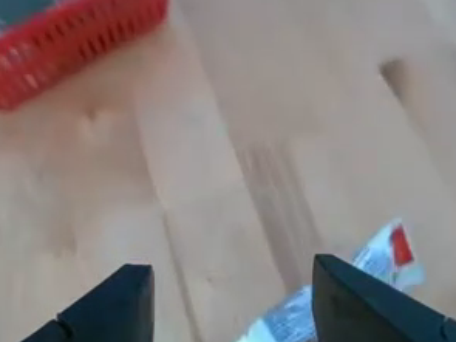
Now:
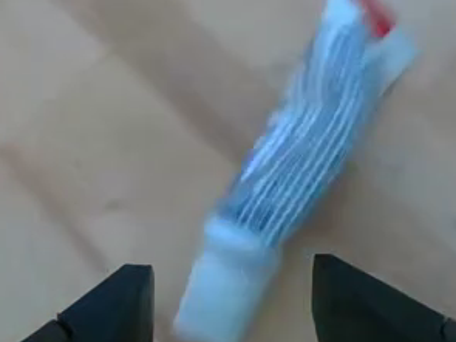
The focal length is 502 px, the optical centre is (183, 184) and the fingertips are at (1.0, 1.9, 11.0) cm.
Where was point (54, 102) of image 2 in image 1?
[203, 201]
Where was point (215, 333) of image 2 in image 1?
out of view
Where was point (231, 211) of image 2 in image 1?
[270, 321]
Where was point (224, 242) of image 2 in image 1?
[261, 335]
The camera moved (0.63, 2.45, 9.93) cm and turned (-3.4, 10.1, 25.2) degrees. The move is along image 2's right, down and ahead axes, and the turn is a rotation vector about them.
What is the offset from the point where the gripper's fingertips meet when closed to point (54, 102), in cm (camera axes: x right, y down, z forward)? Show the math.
Match in image 1: (203, 201)
Lens distortion: small
Without the rotation = (203, 201) rotated by (3.4, -10.1, -25.2) degrees = (116, 181)
Disparity in y = 181 - 102 = 79 px
Pixels from centre = 181 - 184 = -3 px
Depth = (focal length * move down - pixels from centre * move ahead) / disparity = (502 * 2.45 - (-3) * 9.93) / 79 = (1229.9 - (-29.79)) / 79 = 1259.69 / 79 = 15.9 cm
Right of the camera = (x - centre x) * depth / focal length = (54 - 183) * 15.9 / 502 = -4.1 cm
Down from the camera = (y - centre y) * depth / focal length = (102 - 184) * 15.9 / 502 = -2.6 cm
From the fingertips = (right, down, depth) - fingertips = (-4.1, -2.6, 15.9) - (1.0, 1.9, 11.0) = (-5.1, -4.5, 4.9) cm
Between the fingers? no
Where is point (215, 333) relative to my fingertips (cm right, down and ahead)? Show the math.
Match in image 1: out of view, so can't triangulate
Depth by eye ~ 11.7 cm
Right of the camera = (x - centre x) * depth / focal length = (215 - 183) * 11.7 / 502 = 0.7 cm
Down from the camera = (y - centre y) * depth / focal length = (333 - 184) * 11.7 / 502 = 3.5 cm
From the fingertips = (right, down, depth) - fingertips = (0.7, 3.5, 11.7) - (1.0, 1.9, 11.0) = (-0.3, 1.6, 0.7) cm
Between the fingers? maybe
